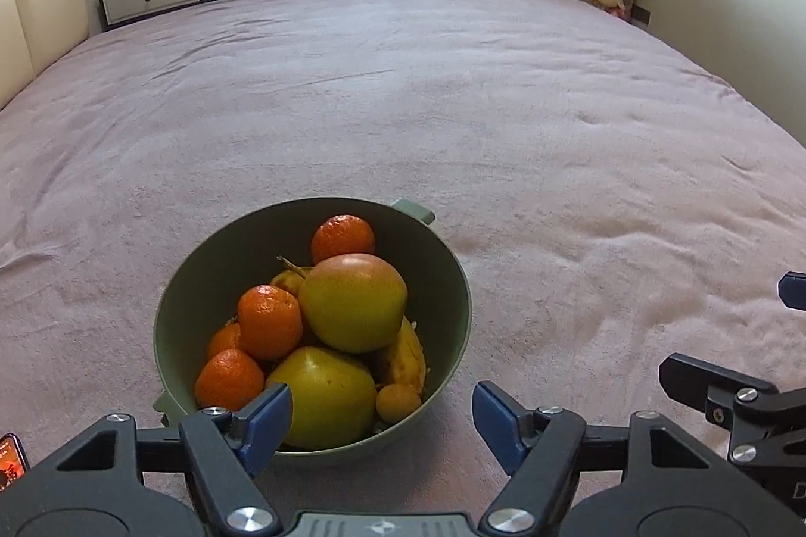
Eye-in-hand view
Q1. If the gripper ignored the item closer to the image's bottom edge, which of the tangerine at (344, 235) or the banana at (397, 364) would it pick?
A1. the tangerine

Q2. If this image loads line by line from the bottom up, which of the tangerine at (344, 235) or the banana appears on screen first?
A2. the banana

